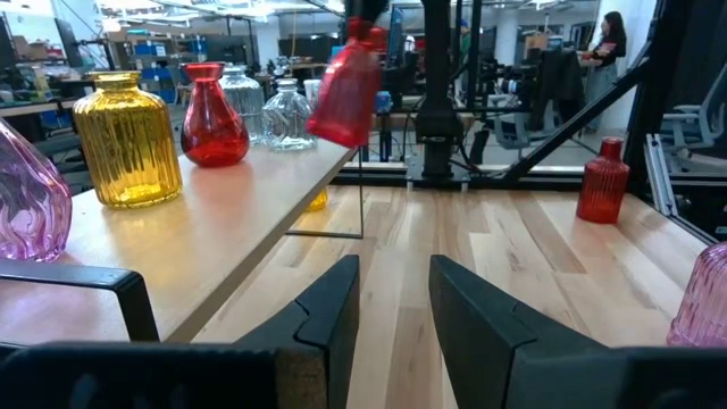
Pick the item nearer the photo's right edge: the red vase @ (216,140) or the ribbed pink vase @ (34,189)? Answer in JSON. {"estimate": "the red vase"}
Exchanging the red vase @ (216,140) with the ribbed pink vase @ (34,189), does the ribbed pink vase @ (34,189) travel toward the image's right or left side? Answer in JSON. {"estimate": "right"}
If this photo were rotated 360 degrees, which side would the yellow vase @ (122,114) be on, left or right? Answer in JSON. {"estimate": "left"}
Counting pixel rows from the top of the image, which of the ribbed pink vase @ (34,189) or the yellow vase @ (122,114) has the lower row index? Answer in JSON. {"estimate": "the yellow vase"}
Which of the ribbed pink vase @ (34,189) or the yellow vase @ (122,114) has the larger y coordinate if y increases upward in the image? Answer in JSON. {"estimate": "the yellow vase"}
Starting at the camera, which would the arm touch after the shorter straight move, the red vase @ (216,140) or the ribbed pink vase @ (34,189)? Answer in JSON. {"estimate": "the ribbed pink vase"}
